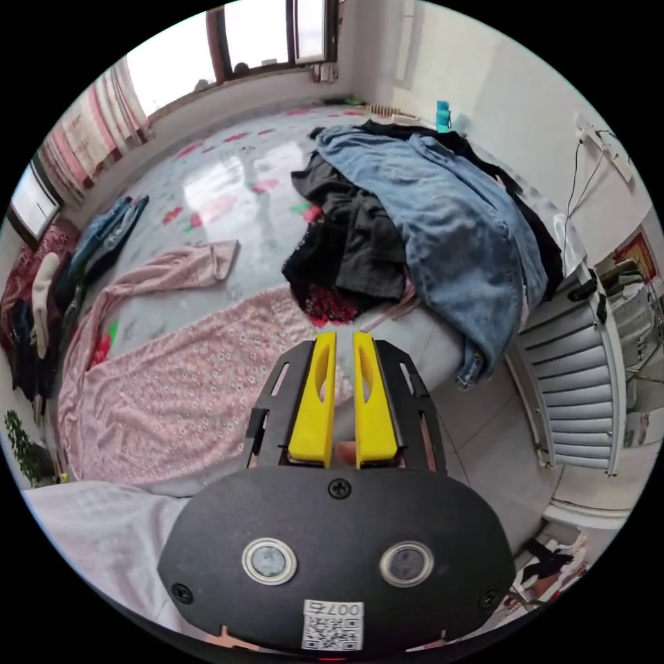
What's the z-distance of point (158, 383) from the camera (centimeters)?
Roughly 27.0 centimeters from the viewpoint.

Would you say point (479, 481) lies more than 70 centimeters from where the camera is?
Yes.

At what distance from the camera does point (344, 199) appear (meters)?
It's 0.325 meters away.

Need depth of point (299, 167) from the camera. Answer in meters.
It's 0.452 meters away.

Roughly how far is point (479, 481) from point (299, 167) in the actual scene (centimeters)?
It's about 203.2 centimeters.

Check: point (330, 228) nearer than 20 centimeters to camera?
No.

